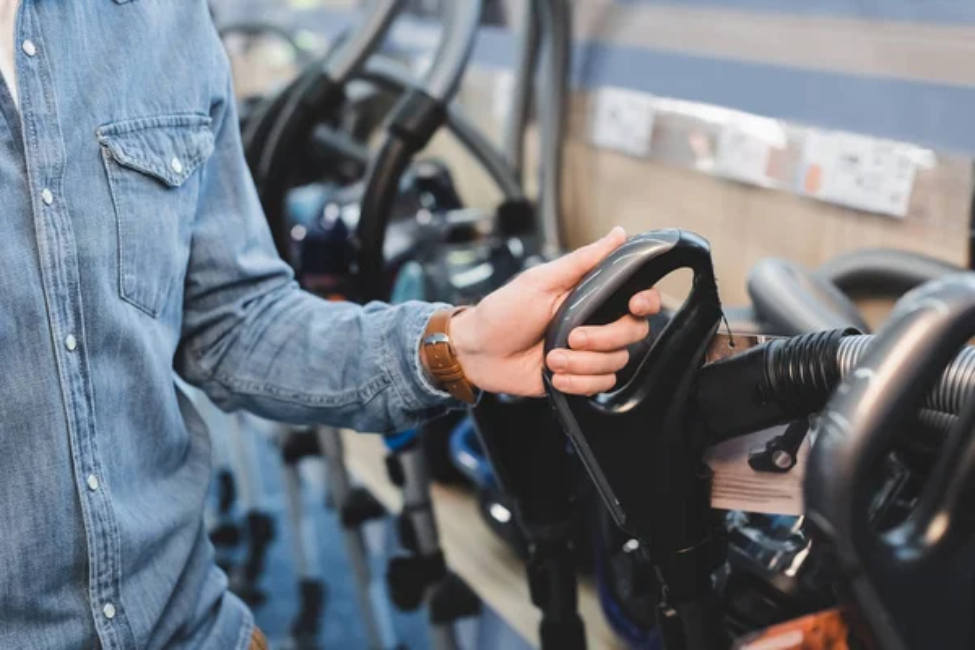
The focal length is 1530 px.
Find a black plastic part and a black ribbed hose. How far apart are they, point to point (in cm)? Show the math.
Black plastic part: at (652, 398), depth ≈ 102.7 cm
Black ribbed hose: at (808, 382), depth ≈ 95.7 cm
Gap across the image ≈ 9.1 cm
Depth gap = 102.7 − 95.7 = 7.0 cm
Distance = √(gap across the image² + depth gap²) = √(9.1² + 7.0²) = 11.5 cm
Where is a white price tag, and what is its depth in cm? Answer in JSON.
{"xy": [858, 173], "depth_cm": 147.2}
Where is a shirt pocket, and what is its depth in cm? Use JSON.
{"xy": [155, 200], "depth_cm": 114.7}
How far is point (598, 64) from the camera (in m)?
1.892
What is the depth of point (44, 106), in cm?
108.4
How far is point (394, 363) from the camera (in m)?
1.182
